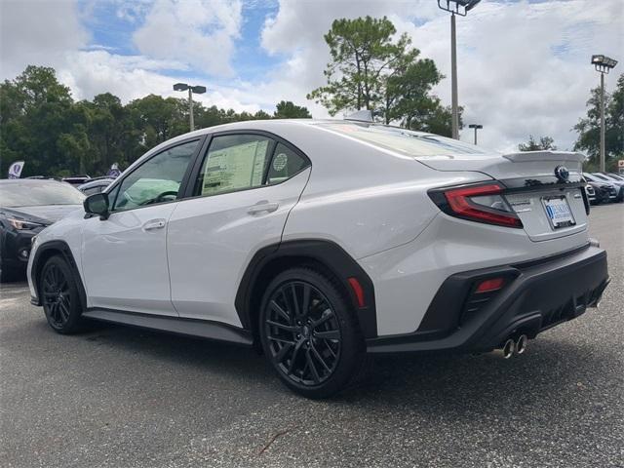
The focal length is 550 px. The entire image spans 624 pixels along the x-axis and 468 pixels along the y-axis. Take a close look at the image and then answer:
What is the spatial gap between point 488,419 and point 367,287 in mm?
879

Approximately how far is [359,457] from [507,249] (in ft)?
3.84

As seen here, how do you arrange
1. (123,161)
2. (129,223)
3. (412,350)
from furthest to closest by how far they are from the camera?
(123,161), (129,223), (412,350)

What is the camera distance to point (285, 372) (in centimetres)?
311

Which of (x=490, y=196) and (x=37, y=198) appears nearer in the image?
(x=490, y=196)

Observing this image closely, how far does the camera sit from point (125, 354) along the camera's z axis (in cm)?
416

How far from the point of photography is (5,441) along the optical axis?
2797 mm

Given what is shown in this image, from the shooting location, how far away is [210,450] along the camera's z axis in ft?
8.30

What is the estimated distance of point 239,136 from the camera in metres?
3.55

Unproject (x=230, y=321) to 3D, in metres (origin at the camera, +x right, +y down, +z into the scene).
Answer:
(-0.50, 0.53, 3.34)

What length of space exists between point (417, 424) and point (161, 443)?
4.10 feet

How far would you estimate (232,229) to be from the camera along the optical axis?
325cm

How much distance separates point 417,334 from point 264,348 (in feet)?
3.35

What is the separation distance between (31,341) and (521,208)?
4068 mm

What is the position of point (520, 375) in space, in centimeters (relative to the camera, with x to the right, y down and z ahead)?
(123, 83, 321)

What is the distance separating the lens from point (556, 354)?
11.7 ft

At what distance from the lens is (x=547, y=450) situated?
7.67 ft

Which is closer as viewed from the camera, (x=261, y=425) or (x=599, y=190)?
(x=261, y=425)

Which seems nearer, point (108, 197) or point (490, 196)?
point (490, 196)

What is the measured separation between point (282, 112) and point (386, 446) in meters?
51.4

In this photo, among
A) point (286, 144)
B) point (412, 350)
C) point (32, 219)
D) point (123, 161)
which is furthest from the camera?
point (123, 161)

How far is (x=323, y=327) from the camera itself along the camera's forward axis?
9.60ft

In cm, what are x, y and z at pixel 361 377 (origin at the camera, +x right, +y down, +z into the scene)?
(30, 87, 331)
